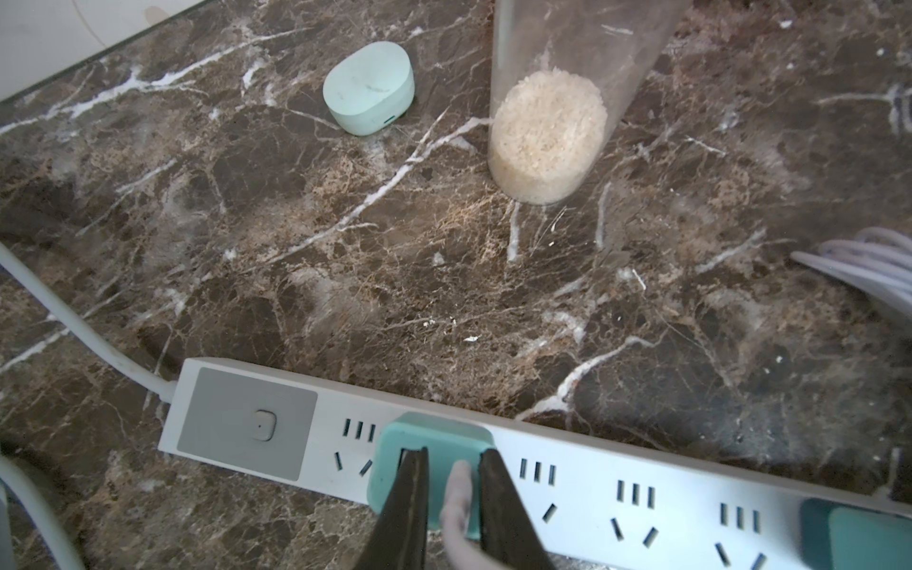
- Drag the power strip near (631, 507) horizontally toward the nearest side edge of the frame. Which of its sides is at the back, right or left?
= left
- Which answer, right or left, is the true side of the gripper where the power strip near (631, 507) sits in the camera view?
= right
